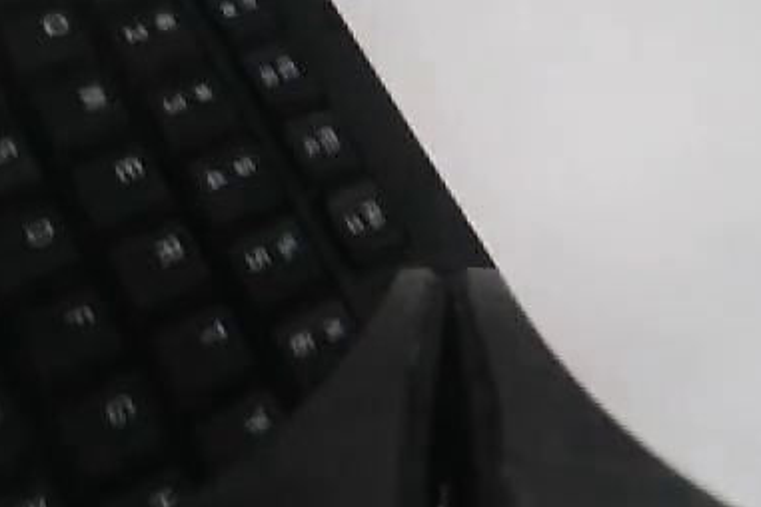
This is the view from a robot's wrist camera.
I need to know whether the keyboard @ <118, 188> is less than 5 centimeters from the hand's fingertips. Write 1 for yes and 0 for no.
0
